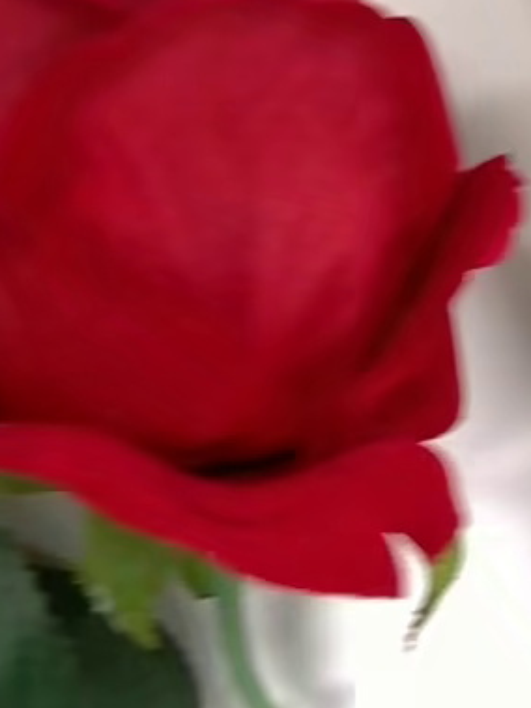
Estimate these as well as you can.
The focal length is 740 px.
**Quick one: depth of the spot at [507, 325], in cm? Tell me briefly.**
I'd estimate 13.0 cm.

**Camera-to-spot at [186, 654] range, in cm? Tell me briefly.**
12.4 cm.

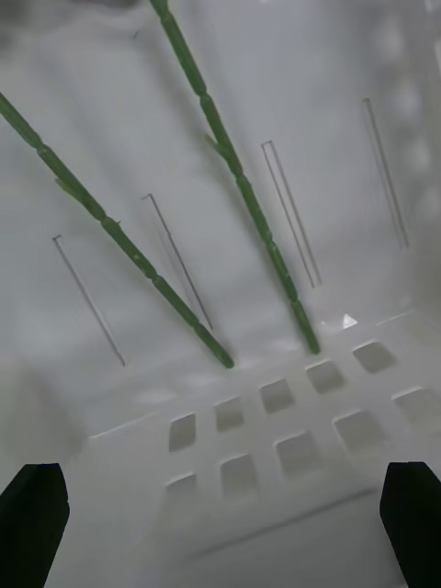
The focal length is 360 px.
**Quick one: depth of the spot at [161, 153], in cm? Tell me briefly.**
I'd estimate 16.4 cm.

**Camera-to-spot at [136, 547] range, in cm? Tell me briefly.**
13.8 cm.

